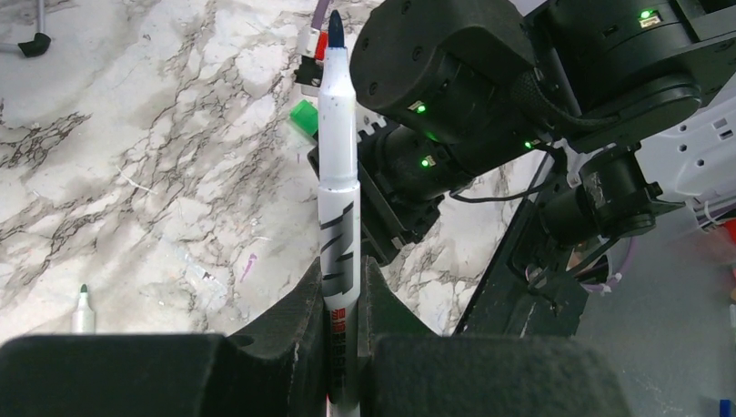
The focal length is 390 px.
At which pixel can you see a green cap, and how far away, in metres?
(305, 116), 0.403 metres

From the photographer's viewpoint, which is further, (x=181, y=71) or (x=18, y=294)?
(x=181, y=71)

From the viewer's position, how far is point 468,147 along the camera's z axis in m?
0.234

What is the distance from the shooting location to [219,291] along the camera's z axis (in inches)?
12.48

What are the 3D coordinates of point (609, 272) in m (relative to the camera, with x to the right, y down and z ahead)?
(0.318, 0.085, 0.515)

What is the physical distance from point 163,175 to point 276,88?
15.1 centimetres

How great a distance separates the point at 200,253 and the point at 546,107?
274mm

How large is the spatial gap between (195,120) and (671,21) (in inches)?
13.88

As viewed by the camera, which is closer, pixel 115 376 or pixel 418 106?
pixel 115 376

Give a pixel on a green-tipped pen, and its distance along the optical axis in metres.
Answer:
(83, 307), 0.271 metres

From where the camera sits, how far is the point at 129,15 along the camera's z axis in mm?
383

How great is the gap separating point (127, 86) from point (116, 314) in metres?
0.203

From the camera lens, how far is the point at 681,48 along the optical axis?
166 millimetres

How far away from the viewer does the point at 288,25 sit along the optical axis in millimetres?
462

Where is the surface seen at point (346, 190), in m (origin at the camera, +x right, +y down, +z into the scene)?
(-0.005, -0.004, 0.089)

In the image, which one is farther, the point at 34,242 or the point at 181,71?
the point at 181,71

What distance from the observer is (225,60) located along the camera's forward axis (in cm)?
40.7

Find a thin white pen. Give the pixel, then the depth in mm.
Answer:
[337,175], 87 mm

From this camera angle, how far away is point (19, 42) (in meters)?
0.331

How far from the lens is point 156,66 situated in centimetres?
37.3
